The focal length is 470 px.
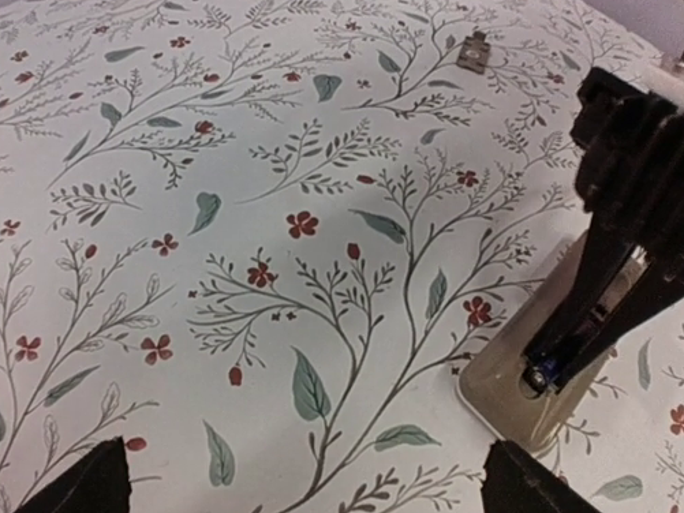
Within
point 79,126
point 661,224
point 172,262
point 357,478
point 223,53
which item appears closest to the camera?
point 661,224

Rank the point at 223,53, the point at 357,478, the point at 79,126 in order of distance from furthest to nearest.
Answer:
the point at 223,53 > the point at 79,126 > the point at 357,478

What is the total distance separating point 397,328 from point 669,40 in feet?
1.931

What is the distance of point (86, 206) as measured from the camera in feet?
0.721

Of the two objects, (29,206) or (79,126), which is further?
(79,126)

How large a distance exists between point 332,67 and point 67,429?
28.0 centimetres

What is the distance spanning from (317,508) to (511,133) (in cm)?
25.8

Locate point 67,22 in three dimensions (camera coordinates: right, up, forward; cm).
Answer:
(-24.3, 20.9, 32.8)

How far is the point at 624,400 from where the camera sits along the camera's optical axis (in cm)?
19.6

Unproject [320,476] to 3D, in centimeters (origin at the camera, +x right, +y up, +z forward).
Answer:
(-0.7, -8.4, 16.4)

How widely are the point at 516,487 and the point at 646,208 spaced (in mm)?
58

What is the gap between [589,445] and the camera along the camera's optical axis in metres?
0.181

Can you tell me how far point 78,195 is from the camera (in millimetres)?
223

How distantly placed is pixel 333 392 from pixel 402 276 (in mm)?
66

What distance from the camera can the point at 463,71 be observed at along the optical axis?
1.102ft

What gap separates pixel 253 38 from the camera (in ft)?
1.074

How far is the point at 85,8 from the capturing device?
34.5 centimetres

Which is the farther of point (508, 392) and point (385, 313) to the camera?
point (385, 313)

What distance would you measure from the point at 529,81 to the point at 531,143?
0.086 meters

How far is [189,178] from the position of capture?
0.239m

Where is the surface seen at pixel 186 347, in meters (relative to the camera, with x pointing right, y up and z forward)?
(-0.065, -0.039, 0.186)

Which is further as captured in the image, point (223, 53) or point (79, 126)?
point (223, 53)

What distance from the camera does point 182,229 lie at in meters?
0.220
